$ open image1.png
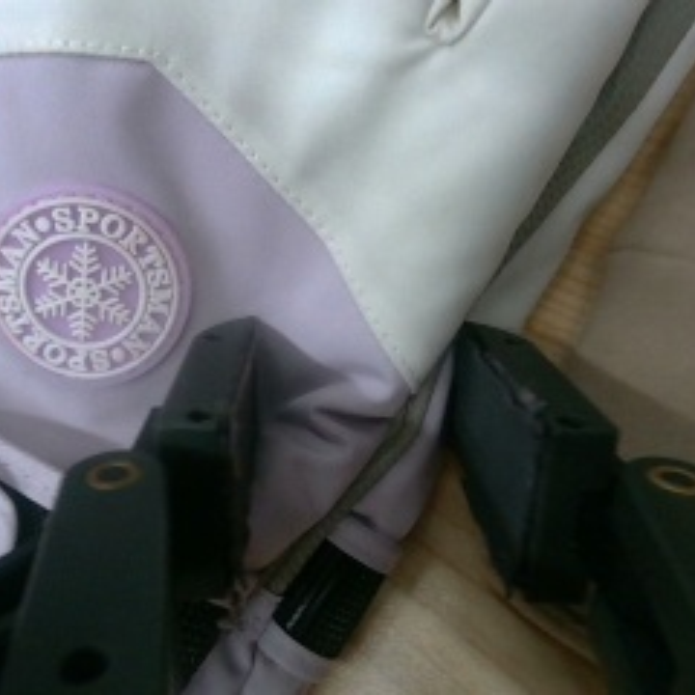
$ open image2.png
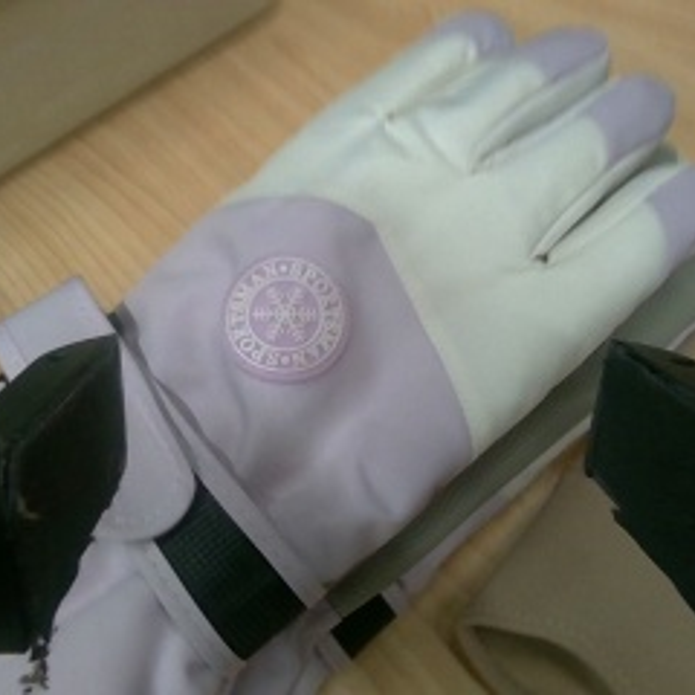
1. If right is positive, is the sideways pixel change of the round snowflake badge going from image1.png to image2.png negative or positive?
positive
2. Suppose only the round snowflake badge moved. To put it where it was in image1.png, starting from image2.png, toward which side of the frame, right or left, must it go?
left
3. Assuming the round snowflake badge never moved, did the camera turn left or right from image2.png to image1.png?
right
